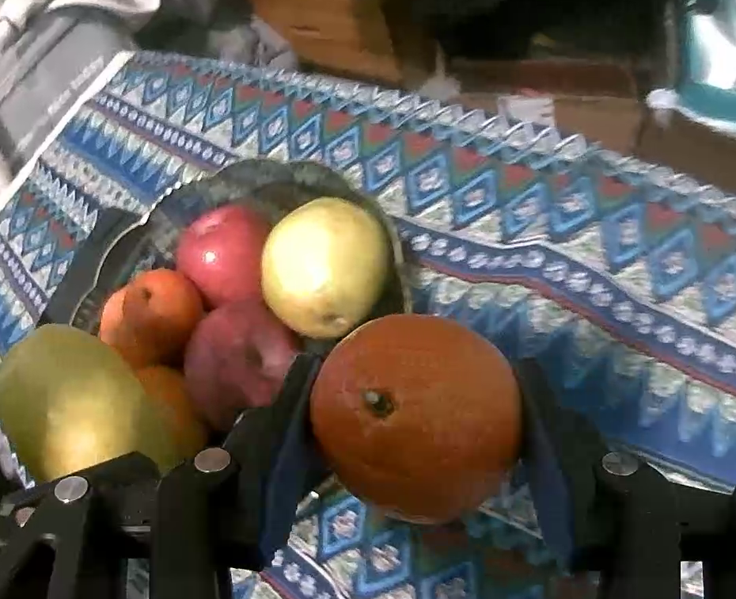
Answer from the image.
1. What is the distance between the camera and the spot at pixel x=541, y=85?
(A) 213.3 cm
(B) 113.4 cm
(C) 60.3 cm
C
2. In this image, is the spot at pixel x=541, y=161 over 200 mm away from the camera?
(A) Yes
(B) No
A
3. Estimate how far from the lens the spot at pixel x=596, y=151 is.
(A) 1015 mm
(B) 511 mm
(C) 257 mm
C
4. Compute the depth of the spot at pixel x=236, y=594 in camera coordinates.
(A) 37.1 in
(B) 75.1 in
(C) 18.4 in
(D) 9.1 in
D
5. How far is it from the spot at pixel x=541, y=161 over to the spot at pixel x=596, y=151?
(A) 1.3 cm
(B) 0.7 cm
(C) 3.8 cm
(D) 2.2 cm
C
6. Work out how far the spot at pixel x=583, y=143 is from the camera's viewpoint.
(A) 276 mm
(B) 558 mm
A
